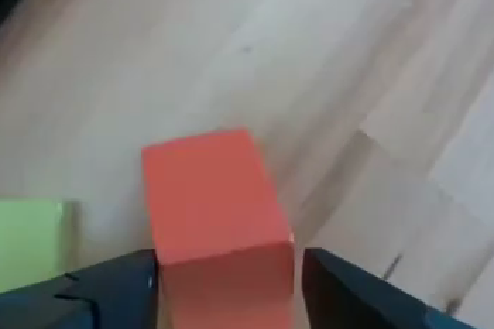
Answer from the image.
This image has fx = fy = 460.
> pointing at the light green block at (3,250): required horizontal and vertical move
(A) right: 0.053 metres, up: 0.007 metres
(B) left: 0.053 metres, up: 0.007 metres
B
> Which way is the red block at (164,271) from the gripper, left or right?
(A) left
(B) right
A
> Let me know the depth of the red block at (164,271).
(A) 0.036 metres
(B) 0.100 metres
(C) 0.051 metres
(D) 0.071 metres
B
